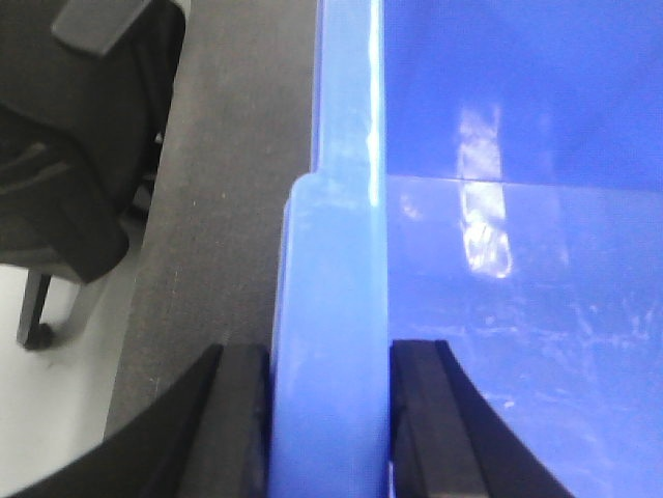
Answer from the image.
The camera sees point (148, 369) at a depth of 37.9cm.
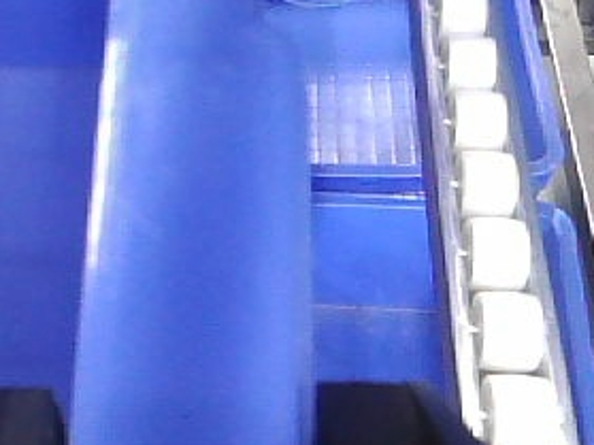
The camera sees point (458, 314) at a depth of 40.5cm.
